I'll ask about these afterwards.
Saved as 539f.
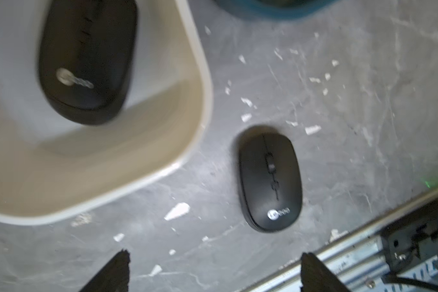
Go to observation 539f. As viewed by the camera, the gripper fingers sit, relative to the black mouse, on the right.
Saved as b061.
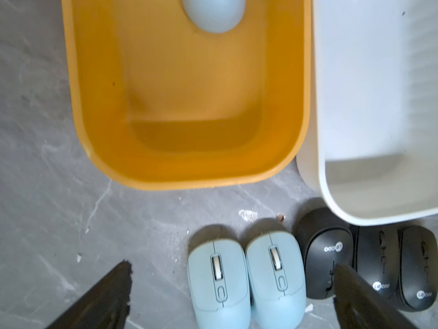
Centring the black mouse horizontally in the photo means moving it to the left.
